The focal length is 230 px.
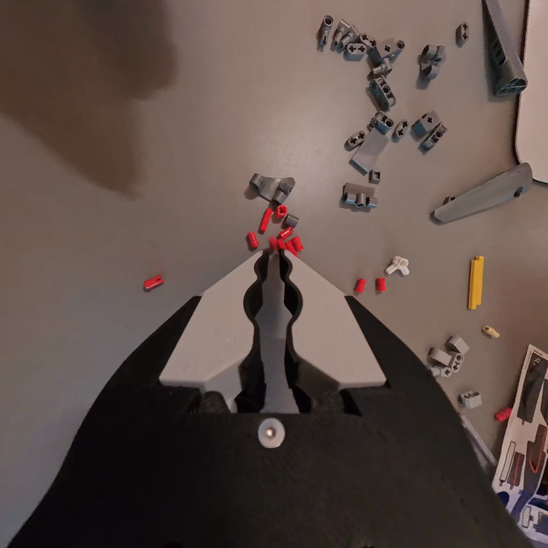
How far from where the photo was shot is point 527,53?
0.645 feet

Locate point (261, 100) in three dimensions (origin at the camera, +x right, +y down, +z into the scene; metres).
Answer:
(-0.008, -0.118, 0.156)

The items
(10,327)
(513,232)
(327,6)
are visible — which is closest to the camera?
(10,327)

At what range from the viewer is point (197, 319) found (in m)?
0.083

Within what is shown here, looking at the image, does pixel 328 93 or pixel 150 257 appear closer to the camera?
pixel 150 257

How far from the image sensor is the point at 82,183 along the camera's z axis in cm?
13.5

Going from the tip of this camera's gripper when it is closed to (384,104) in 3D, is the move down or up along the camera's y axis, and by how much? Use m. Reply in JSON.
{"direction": "up", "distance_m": 0.111}

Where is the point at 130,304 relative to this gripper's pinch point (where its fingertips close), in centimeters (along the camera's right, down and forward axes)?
(-8.8, 3.3, -1.3)

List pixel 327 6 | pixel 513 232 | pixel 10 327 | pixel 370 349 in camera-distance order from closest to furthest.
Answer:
pixel 370 349 < pixel 10 327 < pixel 327 6 < pixel 513 232

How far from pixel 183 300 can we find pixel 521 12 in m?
0.370

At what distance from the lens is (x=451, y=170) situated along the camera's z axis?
18.6cm

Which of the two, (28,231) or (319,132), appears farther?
(319,132)

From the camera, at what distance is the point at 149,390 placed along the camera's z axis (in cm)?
6.1

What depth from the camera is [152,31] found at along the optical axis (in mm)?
143

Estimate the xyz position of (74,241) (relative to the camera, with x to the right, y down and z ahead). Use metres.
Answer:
(-0.116, -0.019, 0.134)

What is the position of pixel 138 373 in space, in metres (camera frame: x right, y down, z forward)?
(-0.038, 0.028, 0.065)

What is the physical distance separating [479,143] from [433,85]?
0.061 meters

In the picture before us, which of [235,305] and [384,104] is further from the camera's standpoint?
[384,104]

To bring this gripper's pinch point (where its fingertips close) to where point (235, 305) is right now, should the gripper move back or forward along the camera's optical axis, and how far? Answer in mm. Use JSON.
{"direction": "back", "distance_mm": 63}

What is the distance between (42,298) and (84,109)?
113 millimetres

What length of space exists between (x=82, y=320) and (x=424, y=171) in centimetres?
25.9

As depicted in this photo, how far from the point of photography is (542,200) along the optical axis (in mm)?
204

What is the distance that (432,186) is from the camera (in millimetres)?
182

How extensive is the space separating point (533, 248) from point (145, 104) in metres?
0.324

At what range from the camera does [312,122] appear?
0.536 feet

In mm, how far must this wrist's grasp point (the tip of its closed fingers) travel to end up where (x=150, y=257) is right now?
78

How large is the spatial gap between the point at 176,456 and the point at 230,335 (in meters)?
0.035
